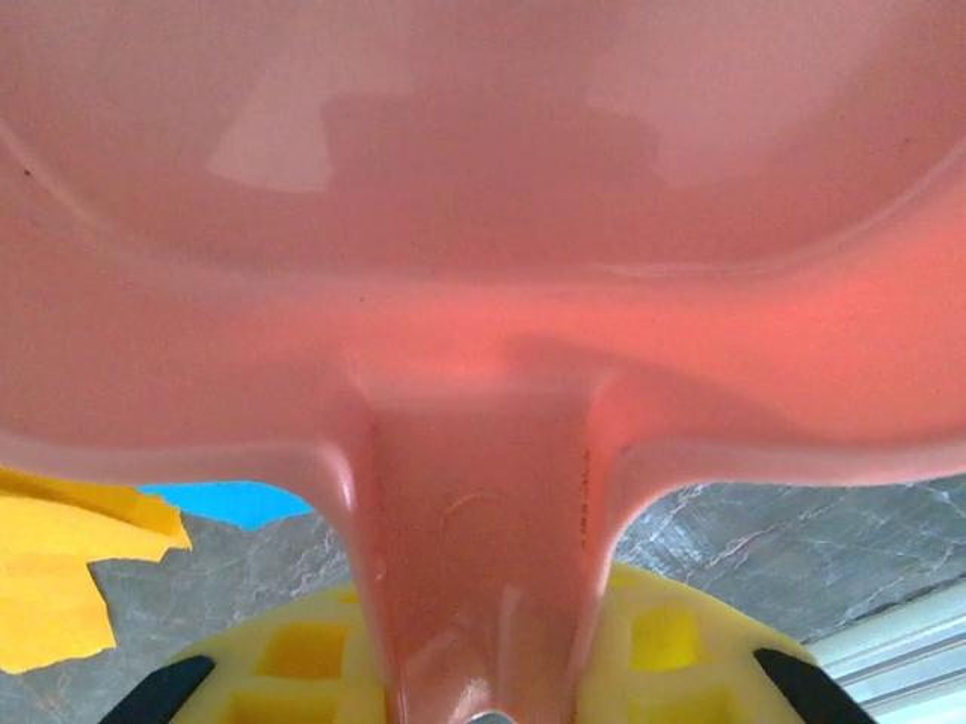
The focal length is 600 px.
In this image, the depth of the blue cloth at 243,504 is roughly 13.1cm.
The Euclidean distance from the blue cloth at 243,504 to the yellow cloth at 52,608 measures 7.8cm.
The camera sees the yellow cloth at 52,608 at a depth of 15.9cm.
